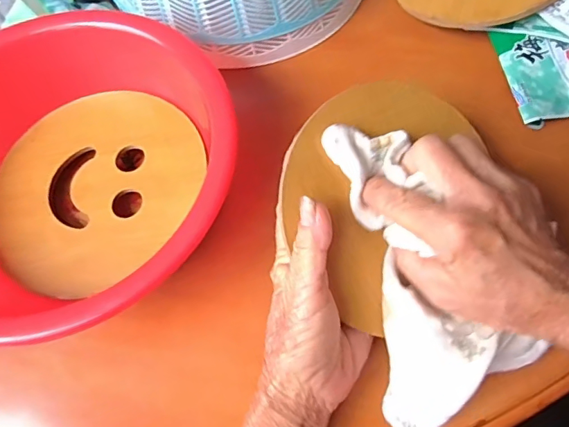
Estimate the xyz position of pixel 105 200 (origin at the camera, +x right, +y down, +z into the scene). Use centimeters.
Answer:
(-12.7, -1.0, 36.7)

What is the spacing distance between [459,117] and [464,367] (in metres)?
0.168

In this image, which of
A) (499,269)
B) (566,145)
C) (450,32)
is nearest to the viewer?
(499,269)

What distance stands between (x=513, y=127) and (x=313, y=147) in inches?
7.31

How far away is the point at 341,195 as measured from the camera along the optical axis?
29.3 centimetres

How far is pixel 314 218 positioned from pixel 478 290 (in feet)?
0.308

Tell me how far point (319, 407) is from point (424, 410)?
0.198 ft

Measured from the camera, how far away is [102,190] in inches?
14.63

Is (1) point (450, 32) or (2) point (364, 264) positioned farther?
(1) point (450, 32)

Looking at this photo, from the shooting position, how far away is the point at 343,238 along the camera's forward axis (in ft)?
0.961

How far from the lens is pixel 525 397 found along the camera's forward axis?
0.974 ft

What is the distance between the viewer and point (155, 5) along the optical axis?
0.391 metres

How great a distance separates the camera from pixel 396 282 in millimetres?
278

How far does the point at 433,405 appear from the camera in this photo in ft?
0.886

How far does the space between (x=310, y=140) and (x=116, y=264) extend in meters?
0.161

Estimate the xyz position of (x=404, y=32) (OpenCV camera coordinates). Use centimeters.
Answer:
(10.8, -16.1, 41.1)

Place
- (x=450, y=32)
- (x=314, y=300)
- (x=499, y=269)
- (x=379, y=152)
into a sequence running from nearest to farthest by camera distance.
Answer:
(x=499, y=269) < (x=314, y=300) < (x=379, y=152) < (x=450, y=32)

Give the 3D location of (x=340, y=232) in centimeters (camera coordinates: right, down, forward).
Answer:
(3.6, 1.1, 29.2)

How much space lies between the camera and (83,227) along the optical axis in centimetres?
36.3

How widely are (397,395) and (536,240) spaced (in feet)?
0.398

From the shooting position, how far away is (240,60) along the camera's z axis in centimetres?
41.7

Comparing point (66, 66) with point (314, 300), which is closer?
point (314, 300)

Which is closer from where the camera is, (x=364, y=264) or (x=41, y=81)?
(x=364, y=264)
